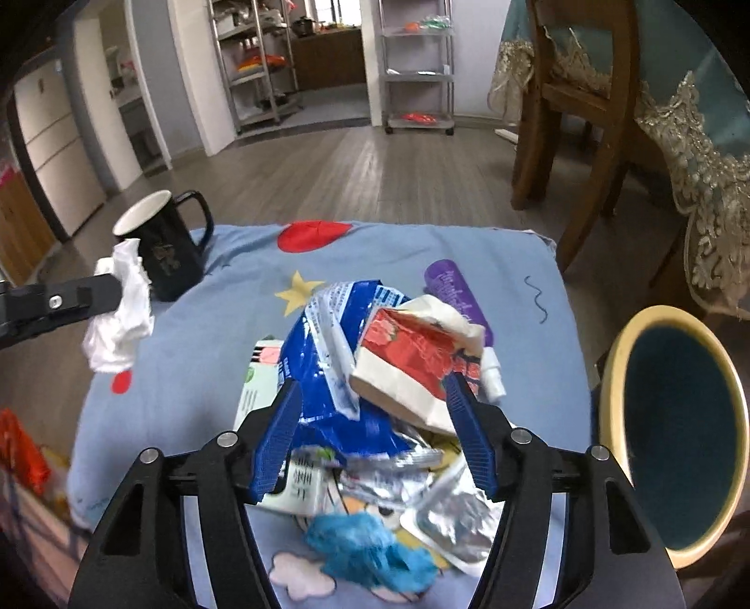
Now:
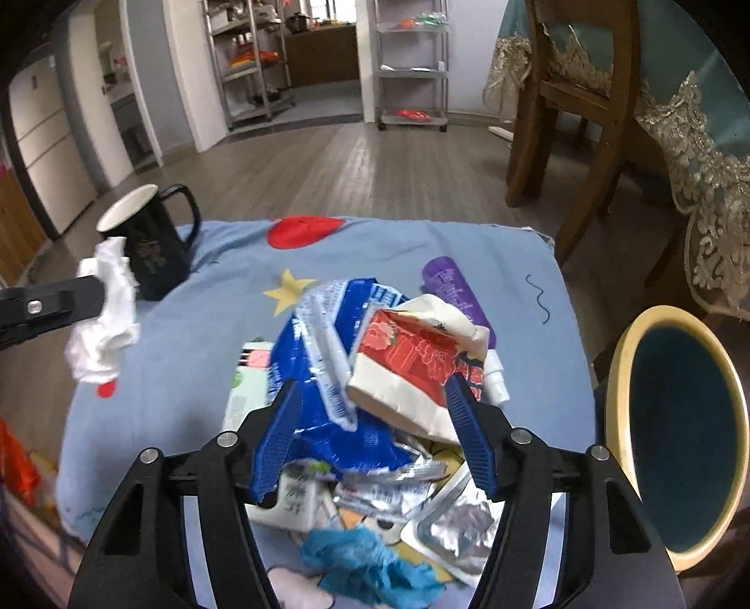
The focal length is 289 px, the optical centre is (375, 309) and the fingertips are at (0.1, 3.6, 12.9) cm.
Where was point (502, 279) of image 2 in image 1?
[502, 281]
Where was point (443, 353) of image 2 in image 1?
[441, 349]
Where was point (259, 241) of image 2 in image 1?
[269, 244]
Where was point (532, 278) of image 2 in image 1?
[531, 280]
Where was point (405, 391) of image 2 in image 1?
[405, 383]
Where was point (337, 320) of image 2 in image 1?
[343, 319]
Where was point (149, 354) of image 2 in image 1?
[163, 350]
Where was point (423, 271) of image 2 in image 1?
[425, 274]
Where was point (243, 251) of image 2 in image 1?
[253, 255]
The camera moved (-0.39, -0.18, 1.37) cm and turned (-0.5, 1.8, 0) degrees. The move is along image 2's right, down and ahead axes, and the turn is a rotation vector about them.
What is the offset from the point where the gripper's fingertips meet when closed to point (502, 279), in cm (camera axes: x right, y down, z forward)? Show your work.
Same point in image 1: (502, 281)
Lens distortion: too large to triangulate
Depth by eye ≈ 24.6 cm
Right of the camera ≈ 11.6 cm
Down from the camera ≈ -2.8 cm
Offset = (right, down, depth) - fingertips = (11.6, -2.8, 24.6) - (0.1, 3.6, 12.9) = (11.5, -6.4, 11.7) cm
Between the fingers? no
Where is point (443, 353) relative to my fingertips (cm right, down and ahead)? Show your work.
Same point in image 1: (441, 349)
Lens distortion: small
With the camera's turn undone = (441, 349) rotated by (0.5, -1.8, 0) degrees = (431, 346)
Disparity in x = 431 - 443 = -12 px
Pixels from centre = 431 - 375 = 56 px
Depth = (focal length × move right - pixels from centre × move ahead) / disparity = (289 × (-0.39) - 56 × 1.37) / (-12) = (-112.71 - 76.72) / (-12) = -189.43 / (-12) = 15.8 cm
Right of the camera = (x - centre x) × depth / focal length = (443 - 375) × 15.8 / 289 = 3.7 cm
Down from the camera = (y - centre y) × depth / focal length = (353 - 309) × 15.8 / 289 = 2.4 cm
Offset = (right, down, depth) - fingertips = (3.7, 2.4, 15.8) - (0.1, 3.6, 12.9) = (3.6, -1.2, 2.9) cm
Between the fingers? no
